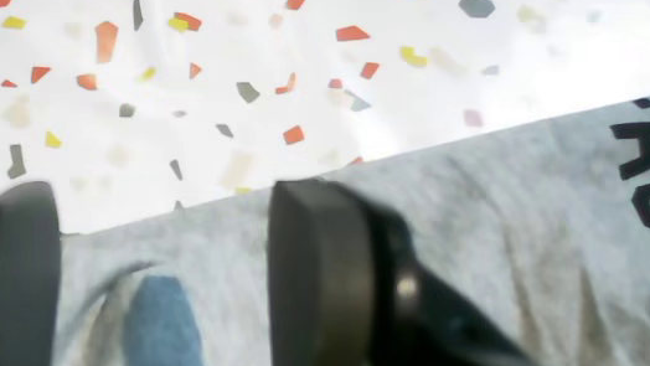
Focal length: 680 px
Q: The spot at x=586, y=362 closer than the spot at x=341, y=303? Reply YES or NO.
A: NO
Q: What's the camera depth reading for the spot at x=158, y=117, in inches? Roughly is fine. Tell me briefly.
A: Looks like 10 inches.
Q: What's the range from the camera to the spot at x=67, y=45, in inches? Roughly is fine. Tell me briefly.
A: Somewhere near 10 inches.
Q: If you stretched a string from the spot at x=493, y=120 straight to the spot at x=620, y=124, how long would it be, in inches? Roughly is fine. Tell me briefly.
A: Approximately 2 inches.
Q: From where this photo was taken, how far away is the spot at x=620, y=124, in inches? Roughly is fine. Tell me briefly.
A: The spot at x=620, y=124 sits about 11 inches away.
